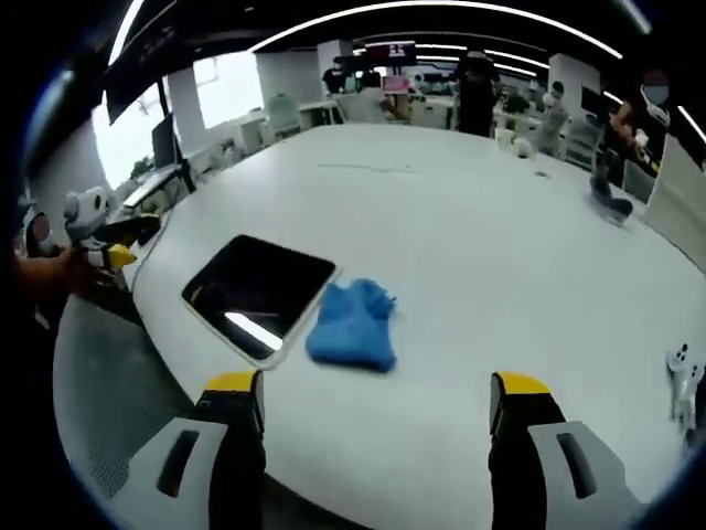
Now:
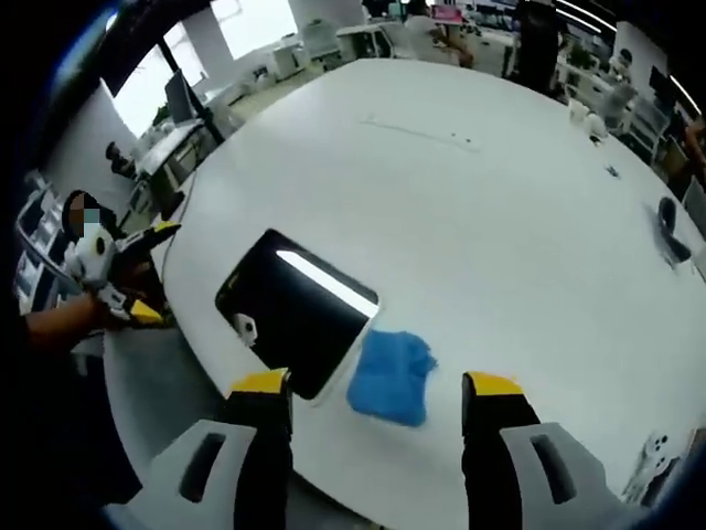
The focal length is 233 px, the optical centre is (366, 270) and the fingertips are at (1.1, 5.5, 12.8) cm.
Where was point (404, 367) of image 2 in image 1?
[362, 309]
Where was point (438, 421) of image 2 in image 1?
[406, 366]
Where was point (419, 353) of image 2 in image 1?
[375, 293]
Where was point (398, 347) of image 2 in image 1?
[355, 290]
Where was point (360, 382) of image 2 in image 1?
[319, 331]
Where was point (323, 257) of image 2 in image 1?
[285, 248]
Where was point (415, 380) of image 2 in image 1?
[377, 323]
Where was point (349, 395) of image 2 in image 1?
[308, 345]
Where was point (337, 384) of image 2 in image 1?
[296, 340]
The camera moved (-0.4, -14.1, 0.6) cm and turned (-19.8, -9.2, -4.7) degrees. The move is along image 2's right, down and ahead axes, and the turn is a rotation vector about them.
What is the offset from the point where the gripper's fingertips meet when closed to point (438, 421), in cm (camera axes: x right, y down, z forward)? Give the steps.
Same point in image 1: (406, 366)
Lens distortion: too large to triangulate
Depth ≈ 20.7 cm
Right of the camera ≈ 7.8 cm
Down from the camera ≈ 16.4 cm
From the fingertips = (right, down, depth) − fingertips = (7.8, 16.4, 20.7) − (1.1, 5.5, 12.8) = (6.7, 10.9, 7.9) cm
Between the fingers? no
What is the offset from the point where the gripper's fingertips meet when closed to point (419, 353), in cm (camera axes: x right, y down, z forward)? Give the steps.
Same point in image 1: (375, 293)
Lens distortion: small
Without the rotation = (375, 293) rotated by (19.8, 9.2, 4.7) degrees = (416, 213)
Parallax in y = 213 − 353 = -140 px
Pixels from centre = 213 − 270 = -57 px
Depth = (focal length × move down − pixels from centre × move ahead) ÷ parallax = (233 × (-14.1) − (-57) × 0.6) ÷ (-140) = (-3285.3 − (-34.2)) ÷ (-140) = -3251.1 ÷ (-140) = 23.2 cm
Right of the camera ≈ 5.6 cm
Down from the camera ≈ 8.9 cm
From the fingertips = (right, down, depth) − fingertips = (5.6, 8.9, 23.2) − (1.1, 5.5, 12.8) = (4.5, 3.4, 10.4) cm
Between the fingers? no
